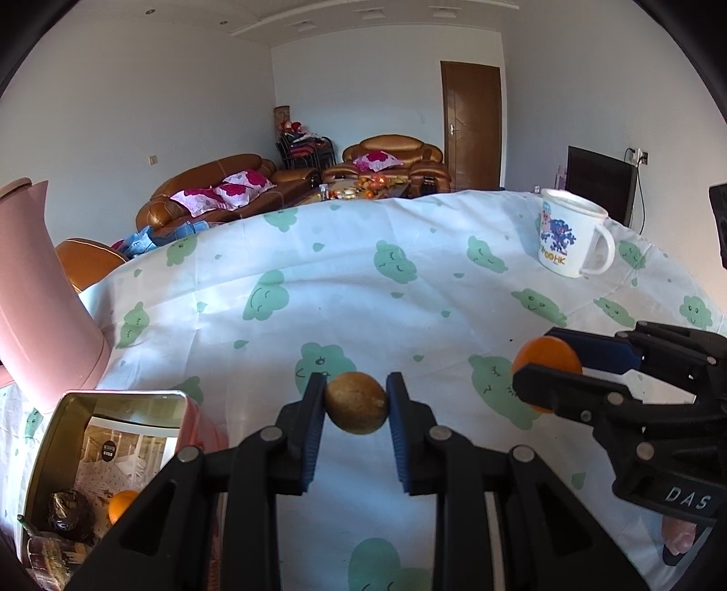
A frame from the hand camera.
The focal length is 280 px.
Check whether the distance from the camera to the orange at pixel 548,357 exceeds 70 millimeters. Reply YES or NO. YES.
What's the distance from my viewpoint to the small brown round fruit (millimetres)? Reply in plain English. The small brown round fruit lies at roughly 100 millimeters from the camera.
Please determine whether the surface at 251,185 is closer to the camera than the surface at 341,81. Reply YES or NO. YES.
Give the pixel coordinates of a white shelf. I don't see the white shelf anywhere in the frame.
